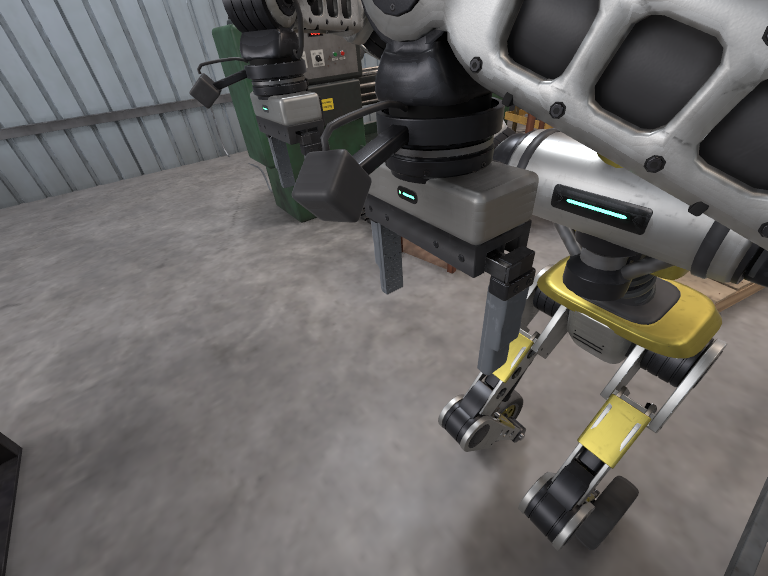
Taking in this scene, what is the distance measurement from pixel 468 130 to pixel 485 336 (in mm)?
123

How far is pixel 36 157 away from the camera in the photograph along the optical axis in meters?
3.54

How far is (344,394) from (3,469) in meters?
1.25

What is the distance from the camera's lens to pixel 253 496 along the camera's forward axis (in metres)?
1.11

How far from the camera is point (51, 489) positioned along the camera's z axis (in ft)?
3.86

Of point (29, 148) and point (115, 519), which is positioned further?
point (29, 148)

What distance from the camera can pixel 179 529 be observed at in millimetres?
1050

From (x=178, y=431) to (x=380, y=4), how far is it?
1.57m

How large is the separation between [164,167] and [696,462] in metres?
5.32

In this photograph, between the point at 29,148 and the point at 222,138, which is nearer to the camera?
the point at 29,148

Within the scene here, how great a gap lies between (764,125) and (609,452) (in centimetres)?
69.2

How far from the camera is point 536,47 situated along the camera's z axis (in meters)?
0.13

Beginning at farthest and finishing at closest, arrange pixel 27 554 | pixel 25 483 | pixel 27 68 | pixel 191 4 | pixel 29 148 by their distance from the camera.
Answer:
pixel 191 4 > pixel 29 148 > pixel 27 68 > pixel 25 483 > pixel 27 554

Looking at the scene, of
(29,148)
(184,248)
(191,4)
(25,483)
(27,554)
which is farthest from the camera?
(191,4)

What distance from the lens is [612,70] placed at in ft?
0.39

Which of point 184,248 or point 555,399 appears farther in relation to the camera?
point 184,248

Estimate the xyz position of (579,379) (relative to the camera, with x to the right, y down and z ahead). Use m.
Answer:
(0.791, 0.370, 1.373)

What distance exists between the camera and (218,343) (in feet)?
5.56

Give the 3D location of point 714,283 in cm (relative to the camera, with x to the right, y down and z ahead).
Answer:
(154.0, -2.1, 158.1)

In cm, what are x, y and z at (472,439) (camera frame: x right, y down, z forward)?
(20.4, 35.0, 78.4)

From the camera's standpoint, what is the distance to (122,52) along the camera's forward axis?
3577 mm

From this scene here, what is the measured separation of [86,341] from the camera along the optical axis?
5.847 feet

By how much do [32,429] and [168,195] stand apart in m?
2.73
